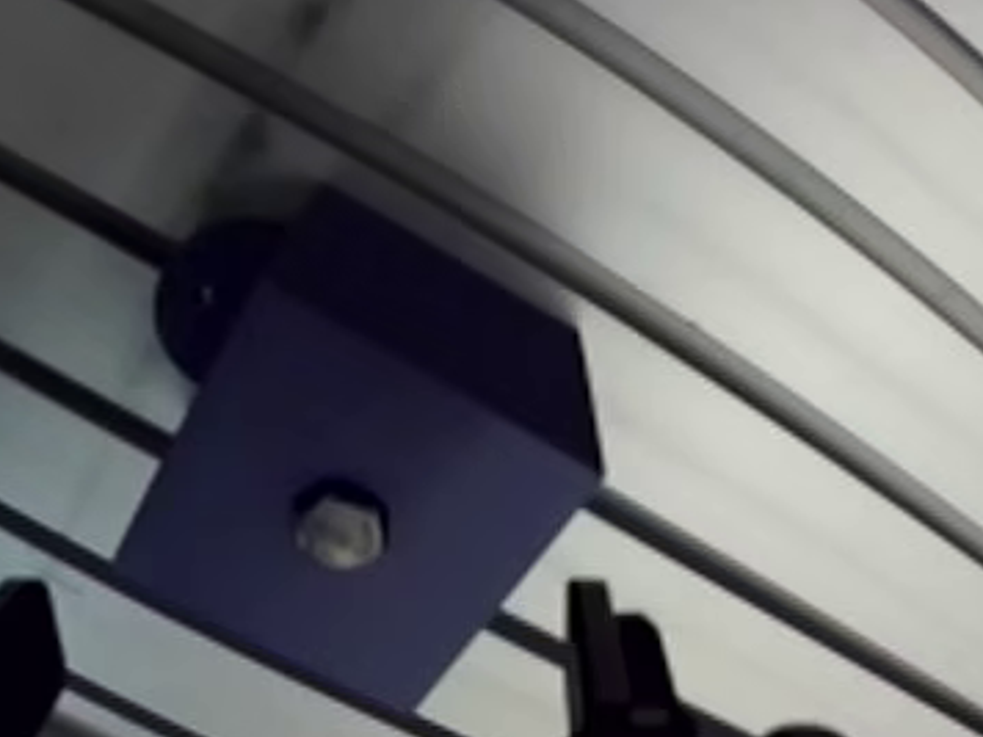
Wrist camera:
### To grasp the small metal bolt at x=341, y=523, what opening width is needed?
17 millimeters.

### Let's figure out how wide the blue cube-shaped block is.
A. 74 millimeters B. 119 millimeters
A. 74 millimeters

### Quick check: how far is the small metal bolt at x=341, y=523 from the blue cube-shaped block at x=398, y=382?
A. 31 millimeters B. 49 millimeters
A. 31 millimeters

